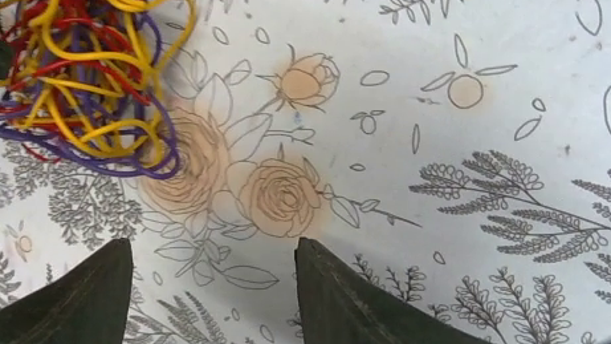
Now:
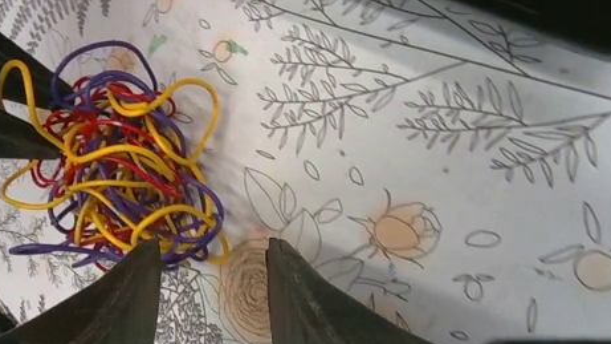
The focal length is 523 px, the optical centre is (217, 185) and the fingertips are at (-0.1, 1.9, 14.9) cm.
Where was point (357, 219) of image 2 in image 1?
[265, 77]
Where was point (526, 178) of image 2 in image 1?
[409, 19]
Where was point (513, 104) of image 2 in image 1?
out of view
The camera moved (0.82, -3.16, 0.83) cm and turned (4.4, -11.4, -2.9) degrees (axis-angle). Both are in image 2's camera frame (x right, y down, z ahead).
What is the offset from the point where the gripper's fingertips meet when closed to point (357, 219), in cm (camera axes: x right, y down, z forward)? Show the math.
Match in image 1: (265, 77)
Lens distortion: small
With the camera's turn undone = (265, 77) rotated by (-4.4, 11.4, 2.9) degrees = (377, 120)
Parallax in y = 120 - 219 = -99 px
Pixels from centre = 120 - 185 = -65 px
Depth = (focal length · move down - pixels from centre · move ahead) / parallax = (523 · (-3.16) - (-65) · 0.83) / (-99) = (-1652.68 - (-53.95)) / (-99) = -1598.73 / (-99) = 16.1 cm
Right of the camera = (x - centre x) · depth / focal length = (357 - 217) · 16.1 / 523 = 4.3 cm
Down from the camera = (y - centre y) · depth / focal length = (219 - 185) · 16.1 / 523 = 1.0 cm
From the fingertips = (right, down, depth) - fingertips = (4.3, 1.0, 16.1) - (-0.1, 1.9, 14.9) = (4.4, -0.9, 1.2) cm
Between the fingers? maybe
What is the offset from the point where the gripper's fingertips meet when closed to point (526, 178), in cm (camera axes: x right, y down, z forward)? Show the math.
Match in image 1: (409, 19)
Lens distortion: small
With the camera's turn undone = (409, 19) rotated by (-4.4, 11.4, 2.9) degrees = (540, 61)
Parallax in y = 61 - 178 = -117 px
Pixels from centre = 61 - 185 = -124 px
Depth = (focal length · move down - pixels from centre · move ahead) / parallax = (523 · (-3.16) - (-124) · 0.83) / (-117) = (-1652.68 - (-102.92)) / (-117) = -1549.76 / (-117) = 13.2 cm
Right of the camera = (x - centre x) · depth / focal length = (526 - 217) · 13.2 / 523 = 7.8 cm
Down from the camera = (y - centre y) · depth / focal length = (178 - 185) · 13.2 / 523 = -0.2 cm
From the fingertips = (right, down, depth) - fingertips = (7.8, -0.2, 13.2) - (-0.1, 1.9, 14.9) = (7.9, -2.1, -1.7) cm
Between the fingers? no
